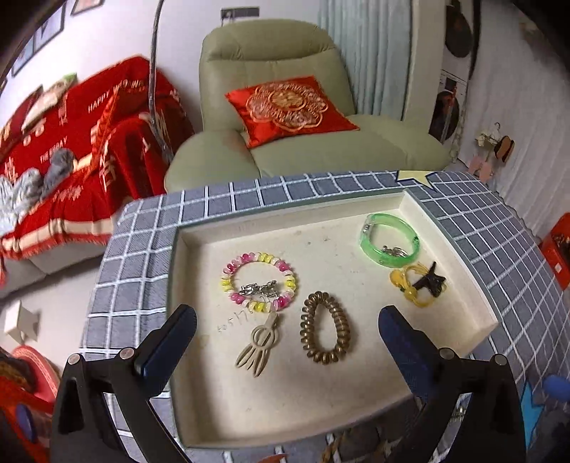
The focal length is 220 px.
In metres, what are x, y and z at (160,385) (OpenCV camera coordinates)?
(-0.049, 0.055, 0.062)

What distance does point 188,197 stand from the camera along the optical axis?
30.6cm

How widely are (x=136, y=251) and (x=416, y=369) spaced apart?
0.299m

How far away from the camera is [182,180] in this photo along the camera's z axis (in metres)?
0.463

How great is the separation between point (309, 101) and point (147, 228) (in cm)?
74.4

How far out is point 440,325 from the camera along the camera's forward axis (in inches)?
6.51

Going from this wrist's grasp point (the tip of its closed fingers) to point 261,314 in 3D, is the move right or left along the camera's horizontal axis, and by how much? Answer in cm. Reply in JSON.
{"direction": "left", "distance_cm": 2.2}

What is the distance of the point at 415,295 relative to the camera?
18.1cm

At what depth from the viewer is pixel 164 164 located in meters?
0.609

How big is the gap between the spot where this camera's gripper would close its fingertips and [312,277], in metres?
0.082

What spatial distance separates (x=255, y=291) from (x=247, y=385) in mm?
81

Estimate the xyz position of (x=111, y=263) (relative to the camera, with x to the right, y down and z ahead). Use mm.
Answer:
(-230, 25, 218)

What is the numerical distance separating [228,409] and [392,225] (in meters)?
0.262

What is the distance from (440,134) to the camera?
1.158 m

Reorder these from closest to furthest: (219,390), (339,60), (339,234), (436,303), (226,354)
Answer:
(219,390), (226,354), (436,303), (339,234), (339,60)

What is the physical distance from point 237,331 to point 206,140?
2.072 feet

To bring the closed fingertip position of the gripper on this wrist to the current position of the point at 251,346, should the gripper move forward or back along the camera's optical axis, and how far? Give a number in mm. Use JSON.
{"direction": "forward", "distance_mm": 32}

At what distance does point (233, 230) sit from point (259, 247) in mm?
35

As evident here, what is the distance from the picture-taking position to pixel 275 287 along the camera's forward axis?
0.647 feet

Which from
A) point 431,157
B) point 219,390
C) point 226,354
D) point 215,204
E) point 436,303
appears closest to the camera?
point 219,390

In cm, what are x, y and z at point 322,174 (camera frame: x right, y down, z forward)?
(5.7, -11.3, 34.2)

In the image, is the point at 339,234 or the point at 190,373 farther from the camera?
the point at 339,234

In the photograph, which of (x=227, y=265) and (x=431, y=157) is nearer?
(x=227, y=265)

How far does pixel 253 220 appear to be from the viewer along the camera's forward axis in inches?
9.28

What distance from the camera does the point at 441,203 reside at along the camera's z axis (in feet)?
0.977

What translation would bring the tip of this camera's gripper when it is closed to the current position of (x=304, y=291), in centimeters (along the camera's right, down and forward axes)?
(1.6, 0.9, 6.8)

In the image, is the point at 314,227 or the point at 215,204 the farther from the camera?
the point at 215,204
